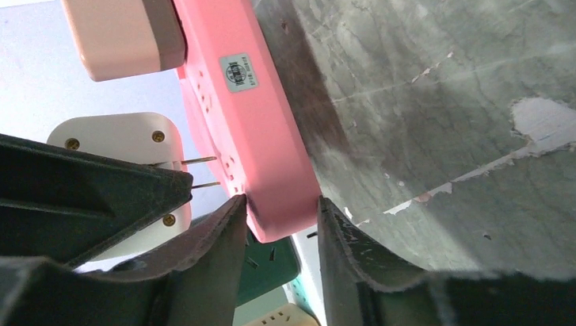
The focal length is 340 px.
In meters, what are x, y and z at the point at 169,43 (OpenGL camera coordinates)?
(-0.056, 0.057, -0.163)

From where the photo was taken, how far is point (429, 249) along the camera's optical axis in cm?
13.9

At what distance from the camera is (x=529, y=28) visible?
78mm

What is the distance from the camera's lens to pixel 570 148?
0.254ft

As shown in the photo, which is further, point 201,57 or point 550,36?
point 201,57

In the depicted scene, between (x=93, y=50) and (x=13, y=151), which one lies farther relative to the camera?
(x=93, y=50)

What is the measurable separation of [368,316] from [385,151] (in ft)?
0.341

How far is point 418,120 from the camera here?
121mm

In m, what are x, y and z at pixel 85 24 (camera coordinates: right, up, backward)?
(-0.092, 0.063, -0.155)

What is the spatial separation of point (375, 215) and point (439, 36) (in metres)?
0.094

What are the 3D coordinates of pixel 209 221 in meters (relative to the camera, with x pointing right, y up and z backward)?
(-0.025, -0.018, -0.108)

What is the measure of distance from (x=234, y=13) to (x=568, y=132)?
130 mm

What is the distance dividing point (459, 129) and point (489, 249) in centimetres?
4.1

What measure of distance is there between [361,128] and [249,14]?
0.237 feet

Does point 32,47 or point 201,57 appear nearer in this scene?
point 201,57

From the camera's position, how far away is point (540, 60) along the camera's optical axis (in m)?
0.077

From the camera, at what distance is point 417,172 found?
0.429ft

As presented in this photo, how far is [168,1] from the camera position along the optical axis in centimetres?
16.5

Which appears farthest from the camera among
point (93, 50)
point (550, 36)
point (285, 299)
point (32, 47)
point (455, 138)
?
point (32, 47)

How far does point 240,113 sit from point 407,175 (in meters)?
0.073

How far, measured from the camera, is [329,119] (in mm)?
184

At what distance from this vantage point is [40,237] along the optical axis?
0.136 metres

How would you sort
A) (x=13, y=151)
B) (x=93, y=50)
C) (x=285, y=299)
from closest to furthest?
(x=13, y=151) → (x=93, y=50) → (x=285, y=299)
